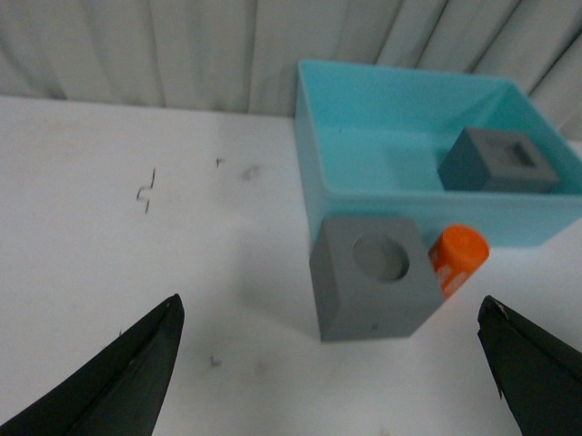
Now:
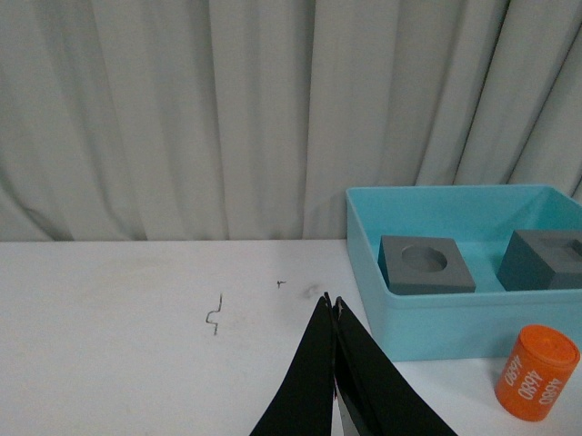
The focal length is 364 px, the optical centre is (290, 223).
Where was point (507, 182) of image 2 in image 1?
[471, 72]
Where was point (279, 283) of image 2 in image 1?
[218, 162]
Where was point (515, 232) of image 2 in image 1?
[465, 129]
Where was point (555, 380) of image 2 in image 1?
[462, 272]
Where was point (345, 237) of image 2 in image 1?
[293, 116]
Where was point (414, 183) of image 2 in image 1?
[375, 61]
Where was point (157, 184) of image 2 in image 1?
[69, 29]
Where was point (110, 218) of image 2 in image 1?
[13, 67]
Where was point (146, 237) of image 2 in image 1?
[65, 96]
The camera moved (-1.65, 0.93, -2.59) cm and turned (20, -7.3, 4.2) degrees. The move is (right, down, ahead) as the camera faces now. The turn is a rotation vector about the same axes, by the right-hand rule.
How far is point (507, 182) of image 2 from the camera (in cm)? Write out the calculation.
In image 1: (471, 72)
Lens distortion: small
With the camera's turn undone = (471, 72) rotated by (-20, 7.3, -4.2) degrees = (507, 188)
Disparity in y = 188 - 182 = 6 px, too small to triangulate
Depth: about 55.8 cm
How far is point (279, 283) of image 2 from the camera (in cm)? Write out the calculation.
In image 1: (218, 162)
Lens distortion: small
With the camera's turn undone = (218, 162) rotated by (-20, 7.3, -4.2) degrees = (266, 294)
Disparity in x = 266 - 279 = -13 px
Pixels from centre = 266 - 290 = -24 px
Depth = (focal length * move right - pixels from centre * move ahead) / disparity = (364 * (-1.65) - (-24) * (-2.59)) / (-13) = (-600.6 - 62.16) / (-13) = -662.76 / (-13) = 51.0 cm
